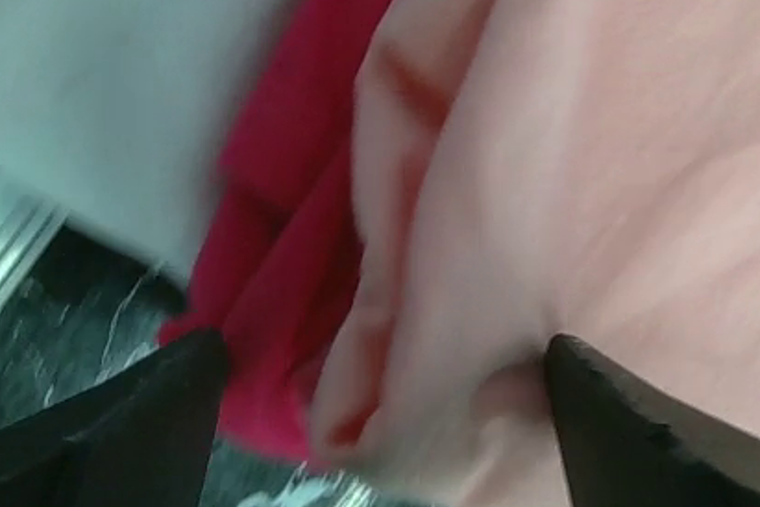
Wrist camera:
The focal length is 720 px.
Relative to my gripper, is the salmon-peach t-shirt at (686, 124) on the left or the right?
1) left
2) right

2

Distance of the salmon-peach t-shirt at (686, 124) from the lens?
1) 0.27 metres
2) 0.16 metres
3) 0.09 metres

2

